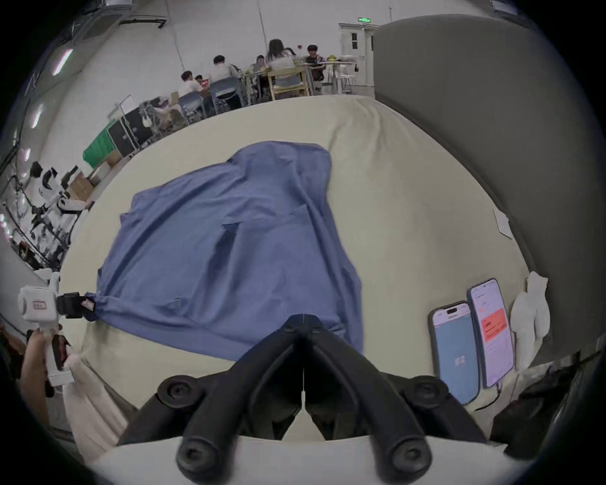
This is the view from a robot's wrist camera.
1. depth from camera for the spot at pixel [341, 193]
332 mm.
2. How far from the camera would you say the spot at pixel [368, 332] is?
194 mm.
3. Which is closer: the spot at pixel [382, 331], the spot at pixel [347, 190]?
The spot at pixel [382, 331].
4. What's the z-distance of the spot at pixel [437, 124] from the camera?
417 mm.
